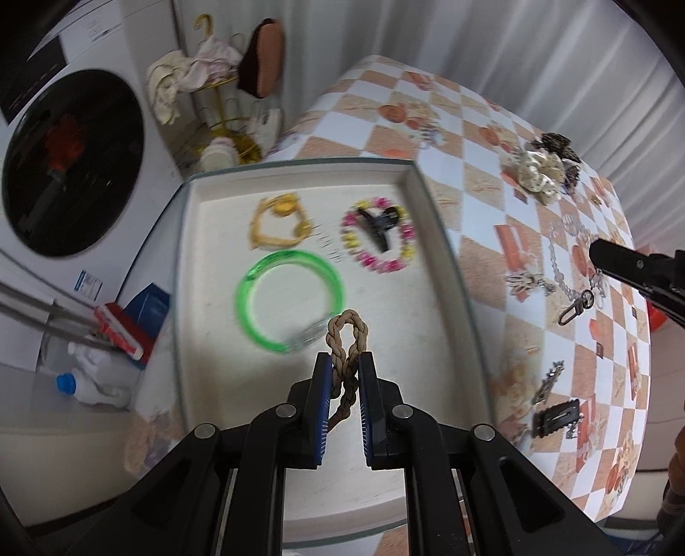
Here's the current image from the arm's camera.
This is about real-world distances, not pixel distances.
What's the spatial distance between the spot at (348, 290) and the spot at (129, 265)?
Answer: About 90.7 cm.
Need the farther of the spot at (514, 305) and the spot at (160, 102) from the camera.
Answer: The spot at (160, 102).
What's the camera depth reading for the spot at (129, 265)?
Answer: About 69.7 cm.
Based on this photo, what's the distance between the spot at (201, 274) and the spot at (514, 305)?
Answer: About 29.8 cm.
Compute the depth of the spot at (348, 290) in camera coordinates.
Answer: About 20.8 cm.
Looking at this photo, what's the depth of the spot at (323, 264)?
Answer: About 20.0 cm.
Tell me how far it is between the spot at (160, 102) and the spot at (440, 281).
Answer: About 85.0 cm.
